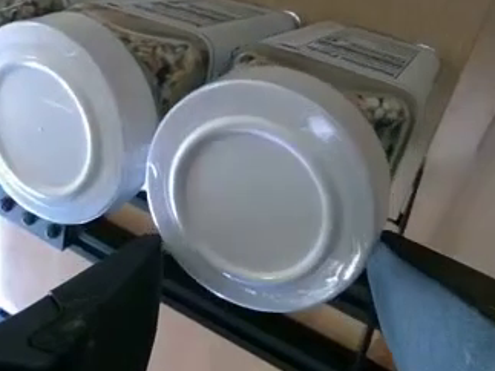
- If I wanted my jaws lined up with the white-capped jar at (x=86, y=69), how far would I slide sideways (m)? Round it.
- 0.04 metres to the left, more or less.
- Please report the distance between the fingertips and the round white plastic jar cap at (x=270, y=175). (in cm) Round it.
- About 3 centimetres from the round white plastic jar cap at (x=270, y=175).
